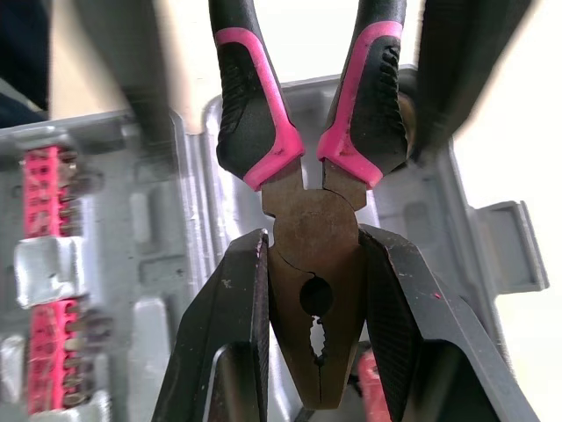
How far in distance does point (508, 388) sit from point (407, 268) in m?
0.03

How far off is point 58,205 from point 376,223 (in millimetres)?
157

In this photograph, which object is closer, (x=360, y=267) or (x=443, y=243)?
(x=360, y=267)

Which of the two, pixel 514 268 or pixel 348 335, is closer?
pixel 348 335

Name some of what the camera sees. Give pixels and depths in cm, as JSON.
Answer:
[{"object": "pliers", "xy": [312, 246], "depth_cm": 8.5}]

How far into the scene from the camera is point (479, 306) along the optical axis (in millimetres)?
157

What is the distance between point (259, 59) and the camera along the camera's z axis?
0.292ft

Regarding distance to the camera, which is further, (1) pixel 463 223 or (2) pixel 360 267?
(1) pixel 463 223

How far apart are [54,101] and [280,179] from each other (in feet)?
0.57

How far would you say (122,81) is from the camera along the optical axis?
2.65 inches

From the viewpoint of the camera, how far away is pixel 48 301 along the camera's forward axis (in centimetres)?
15.7

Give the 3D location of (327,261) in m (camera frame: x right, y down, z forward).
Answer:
(0.011, 0.012, 0.085)

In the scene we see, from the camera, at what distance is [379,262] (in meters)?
0.07

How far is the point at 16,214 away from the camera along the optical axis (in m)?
0.18

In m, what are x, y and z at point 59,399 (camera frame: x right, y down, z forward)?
(-0.099, 0.082, 0.150)

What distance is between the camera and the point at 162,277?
167 millimetres

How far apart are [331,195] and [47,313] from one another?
14.7 centimetres

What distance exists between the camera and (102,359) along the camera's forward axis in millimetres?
160
